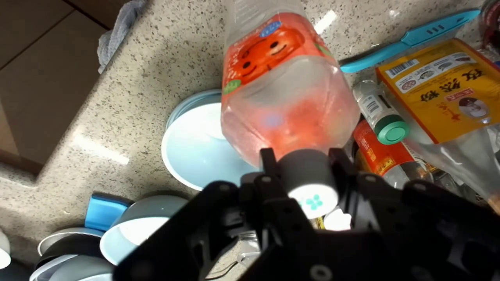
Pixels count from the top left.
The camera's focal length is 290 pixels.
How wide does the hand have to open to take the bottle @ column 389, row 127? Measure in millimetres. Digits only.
36
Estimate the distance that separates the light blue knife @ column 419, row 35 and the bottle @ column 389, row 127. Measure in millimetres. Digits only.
150
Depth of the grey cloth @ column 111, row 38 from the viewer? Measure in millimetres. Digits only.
469
